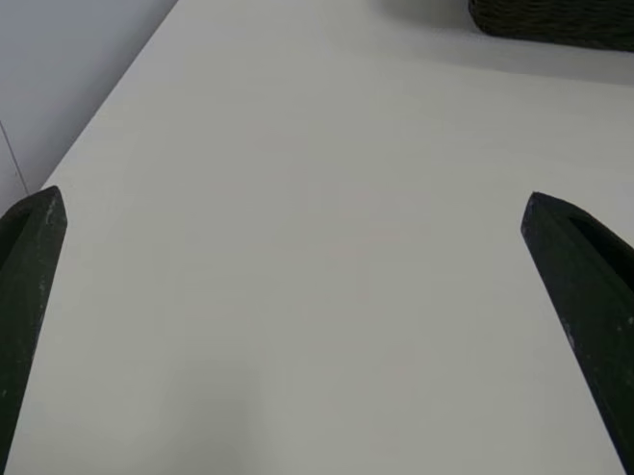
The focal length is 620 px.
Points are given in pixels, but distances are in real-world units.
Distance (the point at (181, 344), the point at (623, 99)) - 35.4 cm
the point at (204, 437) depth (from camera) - 26.7 cm
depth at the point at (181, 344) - 29.7 cm
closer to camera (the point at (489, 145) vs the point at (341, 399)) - the point at (341, 399)
